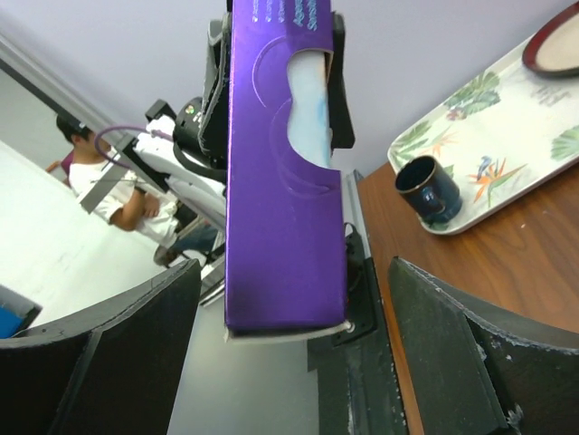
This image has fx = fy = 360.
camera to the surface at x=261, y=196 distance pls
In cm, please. 11.8 cm
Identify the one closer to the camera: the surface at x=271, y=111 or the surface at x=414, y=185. the surface at x=271, y=111
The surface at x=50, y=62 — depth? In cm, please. 63.2 cm
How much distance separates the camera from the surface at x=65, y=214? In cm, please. 237.4 cm
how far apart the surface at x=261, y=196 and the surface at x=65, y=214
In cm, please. 273.5 cm
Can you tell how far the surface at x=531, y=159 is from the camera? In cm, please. 44.6 cm
